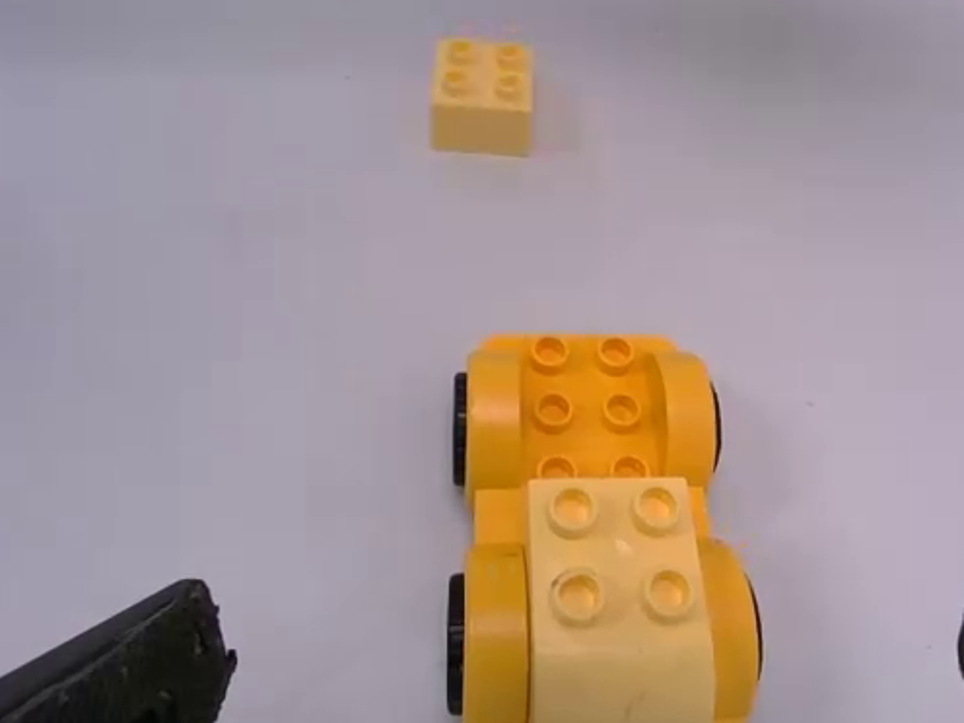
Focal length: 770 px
Input: How much distance separates the camera from the car @ 587,411? Tell me briefly.
Output: The distance between the lens and the car @ 587,411 is 7.1in.
Input: Before I do anything, I need to know how wide the loose block @ 481,100 is. Tell me briefly.
Output: The real width of the loose block @ 481,100 is roughly 1.3in.
Input: When you look at this photo, can you tell me which of the two, the pale yellow block @ 620,644 or the loose block @ 481,100, is positioned farther away from the camera that took it? Answer in a sentence.
Output: Of the pale yellow block @ 620,644 and the loose block @ 481,100, the one with the larger depth is the loose block.
